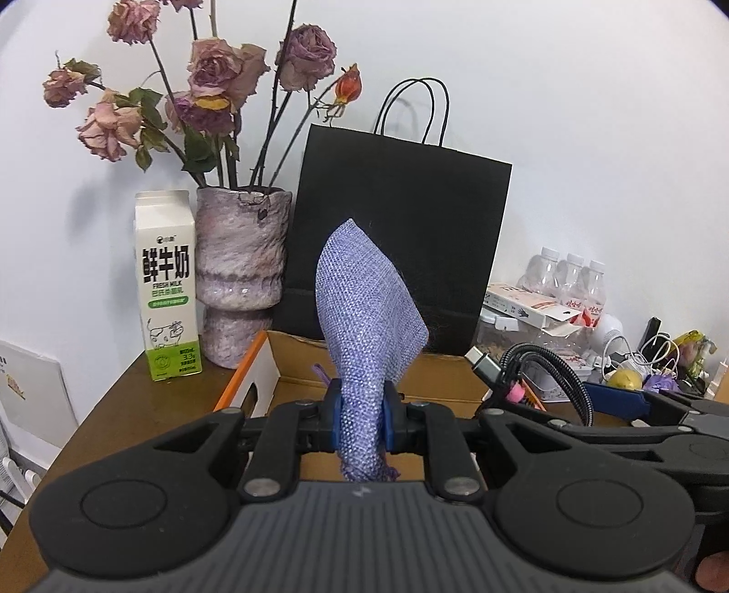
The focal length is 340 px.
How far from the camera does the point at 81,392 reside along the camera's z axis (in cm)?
57.3

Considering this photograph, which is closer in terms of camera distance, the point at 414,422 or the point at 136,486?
the point at 136,486

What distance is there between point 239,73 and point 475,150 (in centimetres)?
36.6

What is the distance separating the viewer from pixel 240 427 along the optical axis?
3.54 inches

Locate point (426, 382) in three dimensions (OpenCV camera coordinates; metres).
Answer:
(0.084, 0.104, 0.438)

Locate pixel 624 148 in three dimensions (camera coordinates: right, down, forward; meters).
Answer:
(0.511, -0.304, 0.463)

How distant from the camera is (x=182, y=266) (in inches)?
13.95

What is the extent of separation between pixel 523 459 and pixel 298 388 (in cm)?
38.7

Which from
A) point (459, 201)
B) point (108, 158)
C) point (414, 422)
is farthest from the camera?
point (459, 201)

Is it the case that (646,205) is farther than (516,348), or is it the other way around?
(646,205)

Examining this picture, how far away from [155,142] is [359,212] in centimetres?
25.5

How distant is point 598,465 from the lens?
0.056 m

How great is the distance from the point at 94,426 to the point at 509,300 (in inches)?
21.59

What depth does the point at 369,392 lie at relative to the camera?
12.6 centimetres

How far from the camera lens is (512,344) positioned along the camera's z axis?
1.531 feet

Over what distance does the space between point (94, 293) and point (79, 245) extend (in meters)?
0.098

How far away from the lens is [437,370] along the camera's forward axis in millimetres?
431

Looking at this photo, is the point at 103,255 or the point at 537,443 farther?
the point at 103,255

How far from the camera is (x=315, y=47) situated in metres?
0.251

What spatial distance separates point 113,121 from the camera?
0.217m

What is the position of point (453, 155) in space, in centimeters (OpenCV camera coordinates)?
(10.7, -17.6, 36.7)

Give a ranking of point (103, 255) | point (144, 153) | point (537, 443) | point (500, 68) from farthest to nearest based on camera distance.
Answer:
point (103, 255) → point (500, 68) → point (144, 153) → point (537, 443)

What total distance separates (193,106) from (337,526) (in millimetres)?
328
